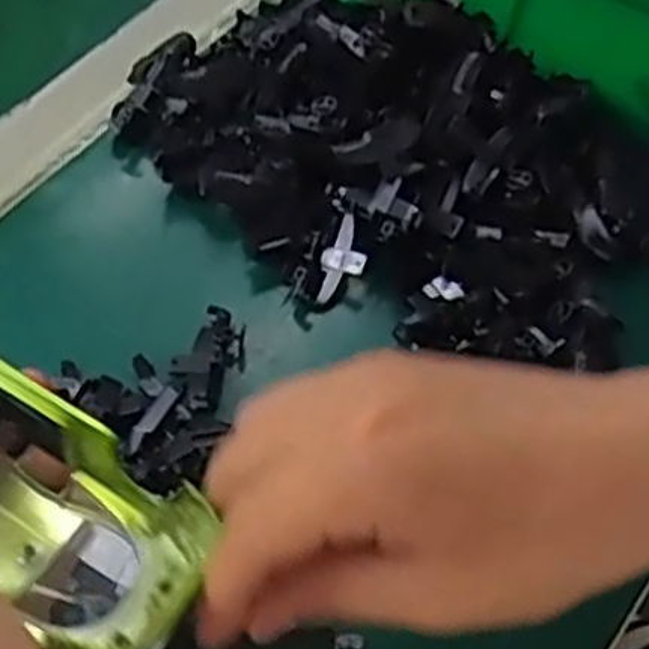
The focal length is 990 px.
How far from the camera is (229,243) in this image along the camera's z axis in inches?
16.86

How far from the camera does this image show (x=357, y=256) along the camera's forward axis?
406 millimetres

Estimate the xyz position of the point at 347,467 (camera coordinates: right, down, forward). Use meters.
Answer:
(0.005, 0.032, 0.220)

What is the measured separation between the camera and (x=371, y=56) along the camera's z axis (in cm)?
43.2

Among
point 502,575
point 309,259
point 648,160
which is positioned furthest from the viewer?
point 648,160

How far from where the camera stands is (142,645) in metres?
0.24

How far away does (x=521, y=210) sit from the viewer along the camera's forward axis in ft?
1.35

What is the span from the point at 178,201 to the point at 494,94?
0.467ft

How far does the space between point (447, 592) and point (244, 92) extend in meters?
0.30

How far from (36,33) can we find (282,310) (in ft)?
0.77

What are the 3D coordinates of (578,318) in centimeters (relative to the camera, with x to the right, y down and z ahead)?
(9.7, -0.2, 39.1)

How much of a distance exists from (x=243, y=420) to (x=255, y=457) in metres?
0.02

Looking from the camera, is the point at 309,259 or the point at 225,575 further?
the point at 309,259

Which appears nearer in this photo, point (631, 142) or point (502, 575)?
point (502, 575)

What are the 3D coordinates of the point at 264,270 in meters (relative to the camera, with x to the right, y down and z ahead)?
(-0.026, -0.022, 0.419)

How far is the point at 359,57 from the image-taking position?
1.416 feet

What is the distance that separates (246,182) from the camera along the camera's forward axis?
16.61 inches

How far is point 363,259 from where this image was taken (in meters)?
0.40

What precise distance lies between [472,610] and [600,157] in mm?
267

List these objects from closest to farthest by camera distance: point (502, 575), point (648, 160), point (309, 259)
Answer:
point (502, 575), point (309, 259), point (648, 160)

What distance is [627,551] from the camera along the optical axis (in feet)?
0.78

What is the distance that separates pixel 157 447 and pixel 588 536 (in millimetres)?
173
